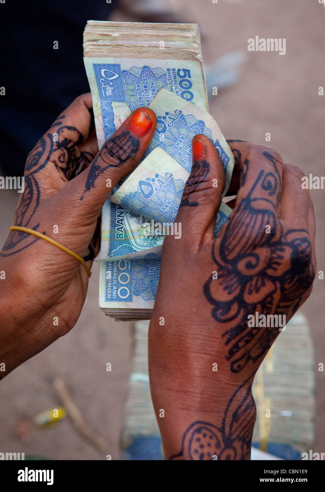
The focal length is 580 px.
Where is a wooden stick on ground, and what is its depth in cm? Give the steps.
Position in the image: (79, 417)
Opposite edges: (54, 379), (105, 457)
Span in pixels = sqrt((105 - 54)^2 + (457 - 379)^2) = 93 px
Real span ≈ 11.0 cm
Distance from the camera = focal length * real span / span in pixels = 580 * 11.0 / 93 = 68.6 cm
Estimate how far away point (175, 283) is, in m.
0.340
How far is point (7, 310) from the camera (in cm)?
38.2
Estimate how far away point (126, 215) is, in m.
0.418
